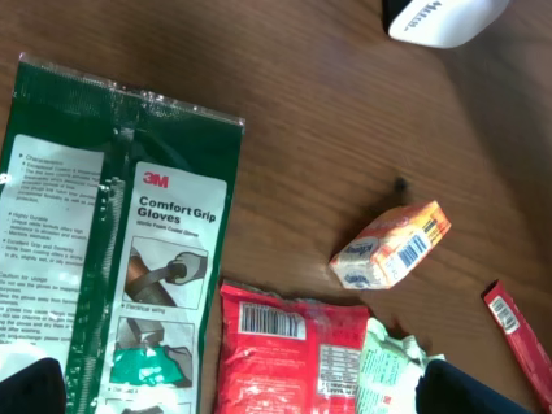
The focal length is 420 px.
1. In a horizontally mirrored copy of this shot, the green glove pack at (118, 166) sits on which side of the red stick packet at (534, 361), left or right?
right
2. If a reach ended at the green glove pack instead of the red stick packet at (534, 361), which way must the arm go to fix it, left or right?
right
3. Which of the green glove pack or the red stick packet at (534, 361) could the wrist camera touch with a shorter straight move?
the green glove pack
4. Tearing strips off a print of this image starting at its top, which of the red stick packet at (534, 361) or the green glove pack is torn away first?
the green glove pack
